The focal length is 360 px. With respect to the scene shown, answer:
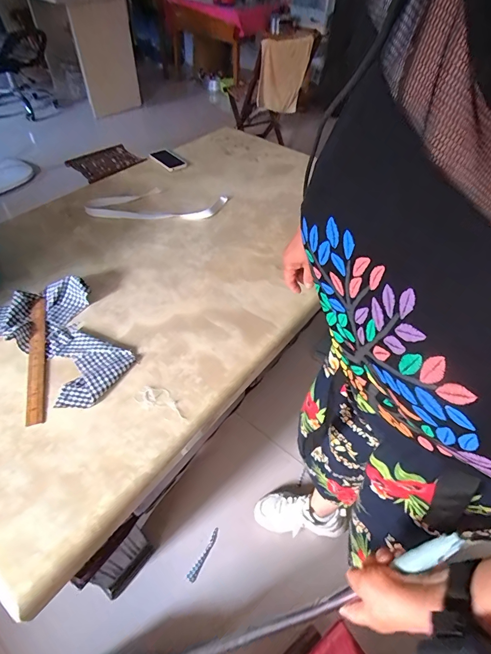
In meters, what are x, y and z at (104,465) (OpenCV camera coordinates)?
(-0.241, 0.237, 0.608)

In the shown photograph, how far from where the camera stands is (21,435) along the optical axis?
63.9cm

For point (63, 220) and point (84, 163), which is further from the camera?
point (84, 163)

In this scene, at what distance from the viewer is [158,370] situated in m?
0.738

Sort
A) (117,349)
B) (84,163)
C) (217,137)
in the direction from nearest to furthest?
(117,349), (217,137), (84,163)

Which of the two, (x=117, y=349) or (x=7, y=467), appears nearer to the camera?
(x=7, y=467)

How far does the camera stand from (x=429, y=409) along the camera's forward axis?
0.192 m

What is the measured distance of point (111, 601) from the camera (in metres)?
0.875

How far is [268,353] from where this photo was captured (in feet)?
2.584

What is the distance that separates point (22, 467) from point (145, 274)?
0.515 m

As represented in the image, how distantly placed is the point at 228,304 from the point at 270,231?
0.340 meters

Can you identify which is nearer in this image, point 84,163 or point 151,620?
point 151,620

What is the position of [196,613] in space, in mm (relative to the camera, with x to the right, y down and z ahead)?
(-121, 707, 880)

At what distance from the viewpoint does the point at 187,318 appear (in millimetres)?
833

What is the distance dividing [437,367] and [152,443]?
551 millimetres

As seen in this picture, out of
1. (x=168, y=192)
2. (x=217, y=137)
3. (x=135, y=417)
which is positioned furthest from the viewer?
(x=217, y=137)

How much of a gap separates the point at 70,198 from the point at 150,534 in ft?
3.470

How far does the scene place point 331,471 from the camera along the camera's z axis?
2.500ft

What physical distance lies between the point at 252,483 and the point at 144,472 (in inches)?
21.81

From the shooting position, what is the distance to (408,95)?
18.2 centimetres

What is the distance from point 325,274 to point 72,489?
56.0 centimetres

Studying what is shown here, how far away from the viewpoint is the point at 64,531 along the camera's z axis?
540mm

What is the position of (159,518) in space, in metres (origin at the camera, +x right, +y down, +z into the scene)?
(-0.240, 0.531, 0.993)
